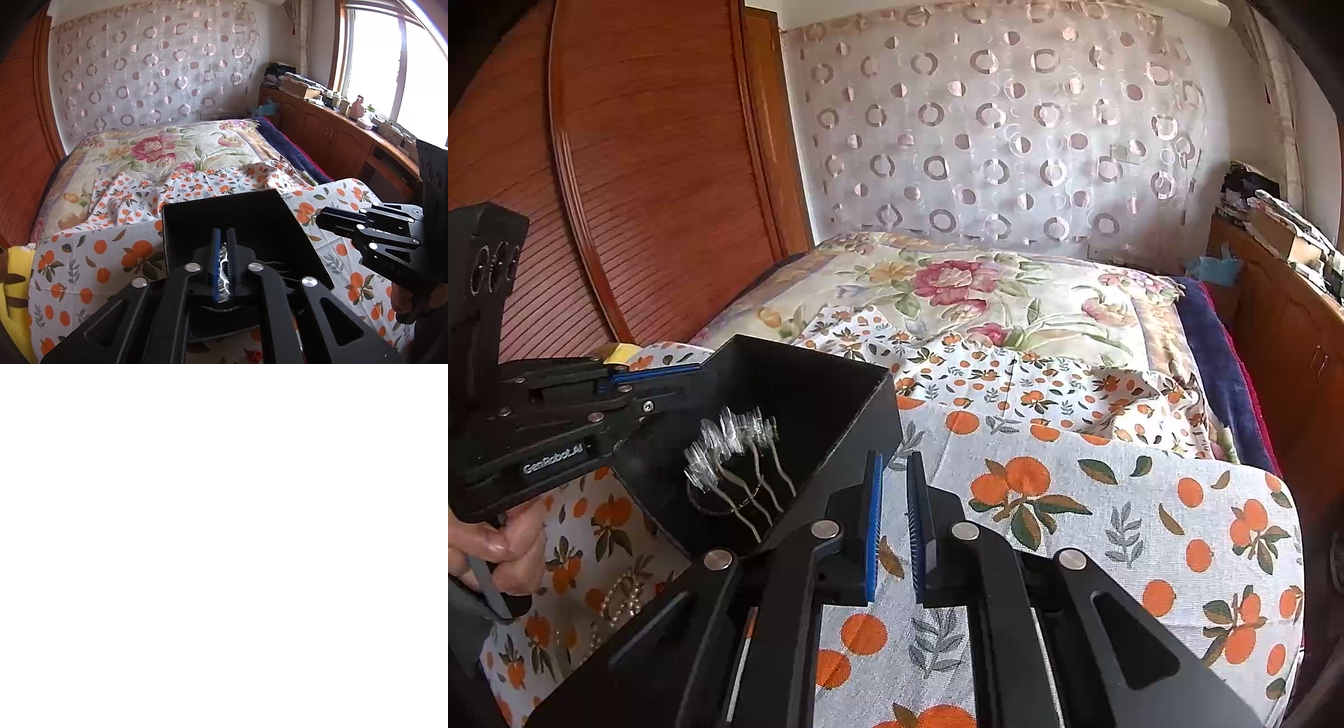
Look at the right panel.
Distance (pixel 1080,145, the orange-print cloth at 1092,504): 186.1 centimetres.
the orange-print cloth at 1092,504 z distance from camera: 15.5 centimetres.
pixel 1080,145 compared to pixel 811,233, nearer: Pixel 1080,145.
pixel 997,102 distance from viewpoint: 128.0 centimetres.
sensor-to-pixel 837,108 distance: 156.7 centimetres.
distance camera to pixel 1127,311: 77.5 centimetres.
